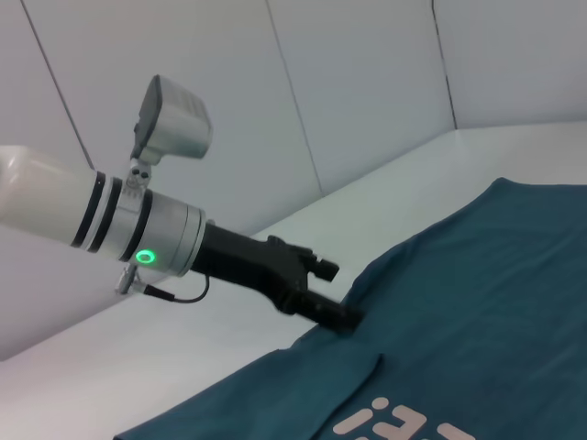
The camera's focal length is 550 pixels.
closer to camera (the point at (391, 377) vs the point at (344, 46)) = the point at (391, 377)
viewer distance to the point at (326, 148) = 109 centimeters
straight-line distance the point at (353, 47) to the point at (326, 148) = 21 centimeters
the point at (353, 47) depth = 109 centimeters
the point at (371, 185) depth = 106 centimeters
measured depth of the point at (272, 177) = 103 centimeters
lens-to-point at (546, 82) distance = 106 centimeters
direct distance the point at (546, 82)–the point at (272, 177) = 55 centimeters
